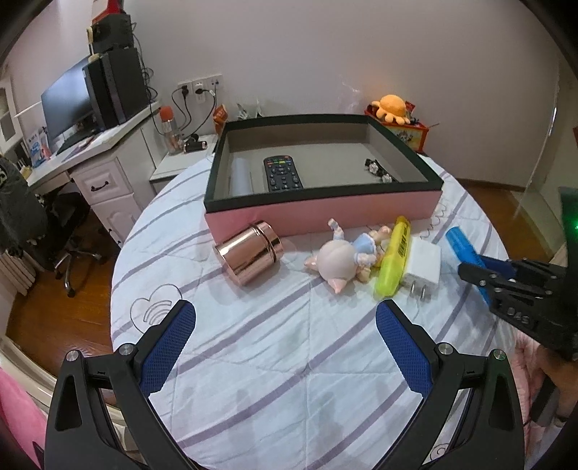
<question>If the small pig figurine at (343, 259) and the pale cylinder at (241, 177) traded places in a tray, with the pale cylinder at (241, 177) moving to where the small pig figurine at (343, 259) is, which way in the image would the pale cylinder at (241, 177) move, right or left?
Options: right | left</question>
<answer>right</answer>
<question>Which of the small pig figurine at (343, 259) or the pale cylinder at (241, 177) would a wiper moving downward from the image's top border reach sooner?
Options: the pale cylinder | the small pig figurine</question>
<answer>the pale cylinder</answer>
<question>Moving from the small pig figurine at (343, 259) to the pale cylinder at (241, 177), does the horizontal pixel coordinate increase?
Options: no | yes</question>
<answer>no</answer>
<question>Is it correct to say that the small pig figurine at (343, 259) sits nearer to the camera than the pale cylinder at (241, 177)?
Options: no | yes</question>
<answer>yes</answer>
